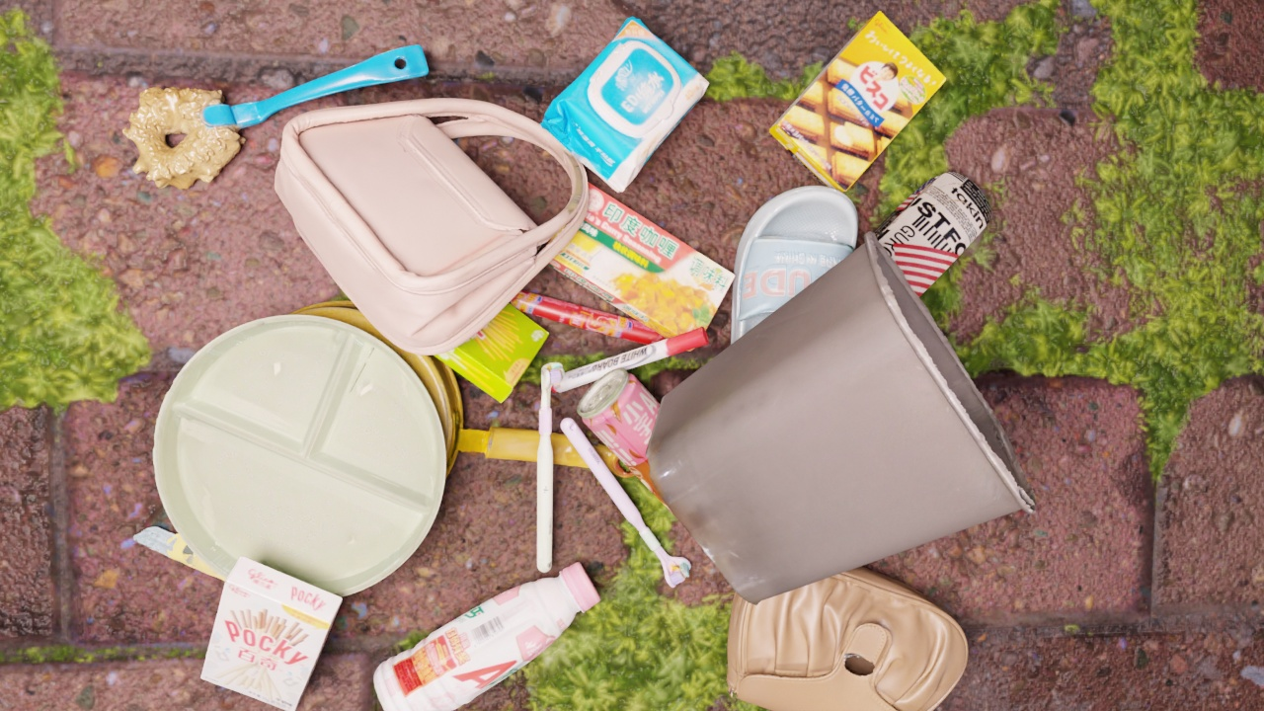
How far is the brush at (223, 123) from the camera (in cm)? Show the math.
Edges: (128, 123), (428, 73)
True size across the view ≈ 24.7 cm
Size in the image = √((428 − 128)² + (123 − 73)²) = 304 px
Focal length ≈ 910 px
Depth = focal length × true size / size in the image = 910 × 24.7 / 304 = 73.9 cm
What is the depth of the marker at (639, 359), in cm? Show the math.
Edges: (551, 385), (707, 334)
True size across the view ≈ 14.1 cm
Size in the image = √((707 − 551)² + (385 − 334)²) = 164 px
Depth = focal length × true size / size in the image = 910 × 14.1 / 164 = 78.2 cm
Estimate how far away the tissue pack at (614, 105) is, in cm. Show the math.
Edges: (675, 50), (578, 161)
True size across the view ≈ 12.2 cm
Size in the image = √((675 − 578)² + (161 − 50)²) = 147 px
Depth = focal length × true size / size in the image = 910 × 12.2 / 147 = 75.5 cm
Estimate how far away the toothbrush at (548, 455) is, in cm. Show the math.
Edges: (552, 362), (540, 572)
True size across the view ≈ 17.7 cm
Size in the image = √((552 − 540)² + (572 − 362)²) = 210 px
Depth = focal length × true size / size in the image = 910 × 17.7 / 210 = 76.7 cm
